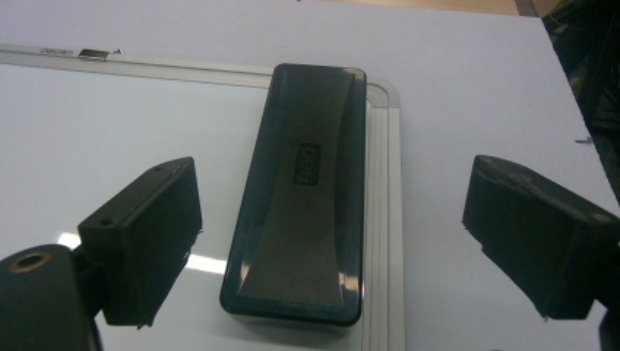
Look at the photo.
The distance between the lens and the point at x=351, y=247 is 121 millimeters.
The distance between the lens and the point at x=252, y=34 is 245 millimeters.
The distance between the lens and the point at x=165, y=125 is 189 millimeters.
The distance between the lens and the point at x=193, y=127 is 188 millimeters.
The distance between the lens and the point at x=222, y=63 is 208 millimeters.
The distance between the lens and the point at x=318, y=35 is 245 millimeters.
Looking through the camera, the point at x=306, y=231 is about 125 millimeters away.
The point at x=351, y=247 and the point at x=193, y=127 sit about 121 millimeters from each other.
